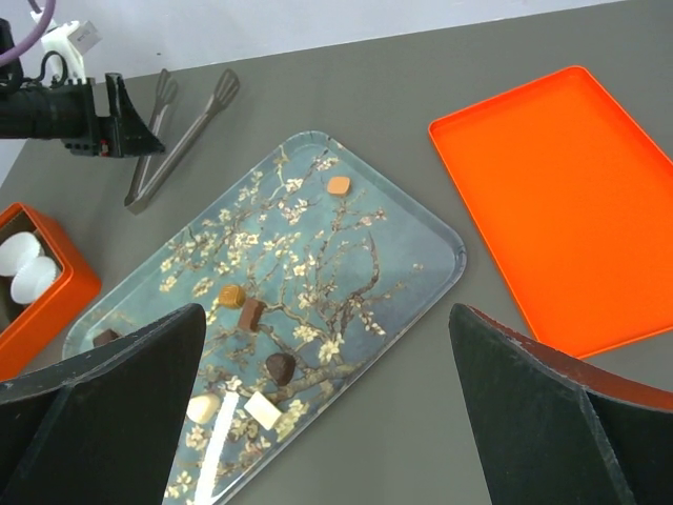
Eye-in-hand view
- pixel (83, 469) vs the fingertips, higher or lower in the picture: lower
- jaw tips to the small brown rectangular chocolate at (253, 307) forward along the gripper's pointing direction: 17 centimeters
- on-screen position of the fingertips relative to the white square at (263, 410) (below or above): above
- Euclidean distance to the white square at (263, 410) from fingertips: 31 centimeters
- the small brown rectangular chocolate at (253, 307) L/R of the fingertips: left
